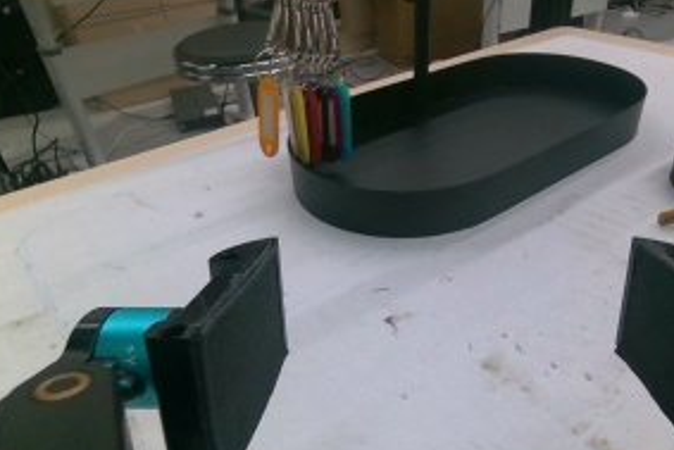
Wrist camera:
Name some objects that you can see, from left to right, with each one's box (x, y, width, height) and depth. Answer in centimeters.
- black round stool: [174, 19, 95, 100], 103.5 cm
- colorful key tag: [257, 76, 24, 81], 32.6 cm
- black oval tray: [291, 55, 354, 183], 38.2 cm
- colorful key tag: [291, 88, 21, 76], 32.6 cm
- colorful key tag: [302, 86, 22, 78], 33.0 cm
- colorful key tag: [319, 86, 24, 76], 33.3 cm
- colorful key tag: [333, 81, 19, 79], 33.9 cm

